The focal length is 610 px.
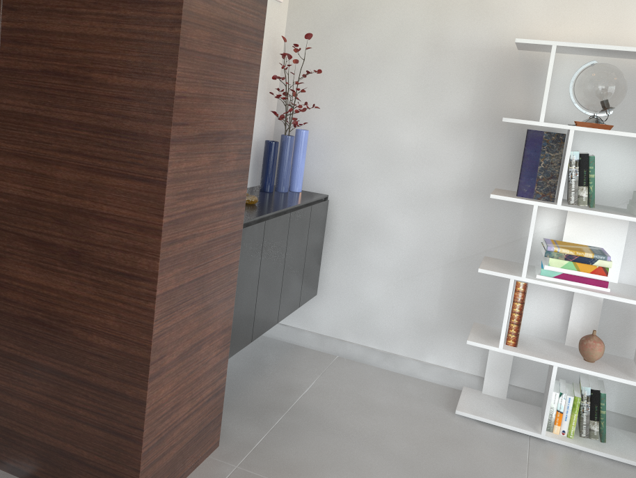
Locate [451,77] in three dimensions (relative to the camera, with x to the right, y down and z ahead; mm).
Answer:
(696, -835, 3141)

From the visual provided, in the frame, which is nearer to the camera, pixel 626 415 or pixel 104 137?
pixel 104 137

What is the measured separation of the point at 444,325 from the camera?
11.1 feet

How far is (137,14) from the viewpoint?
177cm

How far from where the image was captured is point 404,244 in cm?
338

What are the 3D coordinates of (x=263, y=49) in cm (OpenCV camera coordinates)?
(-29, -101, 320)

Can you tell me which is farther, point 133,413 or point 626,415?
point 626,415

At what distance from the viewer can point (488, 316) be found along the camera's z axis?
3.29m

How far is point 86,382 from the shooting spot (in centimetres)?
207

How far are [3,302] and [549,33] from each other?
8.73 feet

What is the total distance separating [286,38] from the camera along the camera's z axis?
341cm

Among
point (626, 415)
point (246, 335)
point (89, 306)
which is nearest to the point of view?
point (89, 306)

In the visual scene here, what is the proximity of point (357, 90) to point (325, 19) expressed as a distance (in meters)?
0.44

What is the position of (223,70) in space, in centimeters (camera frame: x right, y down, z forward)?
(-32, -56, 201)

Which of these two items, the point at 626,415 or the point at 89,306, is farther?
the point at 626,415

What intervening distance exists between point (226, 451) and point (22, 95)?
1.57 metres

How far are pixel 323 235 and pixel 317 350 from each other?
693 mm

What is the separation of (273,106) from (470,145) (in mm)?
1117

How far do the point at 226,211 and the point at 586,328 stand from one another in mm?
1939

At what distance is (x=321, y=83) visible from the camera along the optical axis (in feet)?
11.1

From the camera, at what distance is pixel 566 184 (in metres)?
3.05

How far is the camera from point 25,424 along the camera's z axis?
7.19ft

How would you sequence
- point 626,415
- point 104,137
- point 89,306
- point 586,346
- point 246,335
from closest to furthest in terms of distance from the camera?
point 104,137 < point 89,306 < point 246,335 < point 586,346 < point 626,415
